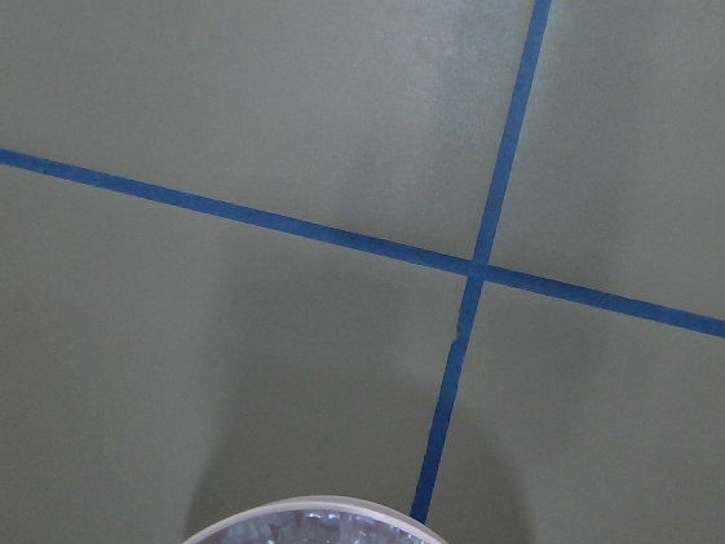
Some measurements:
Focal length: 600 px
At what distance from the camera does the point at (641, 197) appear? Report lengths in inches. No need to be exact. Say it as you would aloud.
fourteen inches
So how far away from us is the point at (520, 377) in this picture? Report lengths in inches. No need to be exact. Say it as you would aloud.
fourteen inches
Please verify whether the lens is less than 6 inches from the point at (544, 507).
no
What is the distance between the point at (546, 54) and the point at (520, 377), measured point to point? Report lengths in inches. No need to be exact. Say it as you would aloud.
eight inches
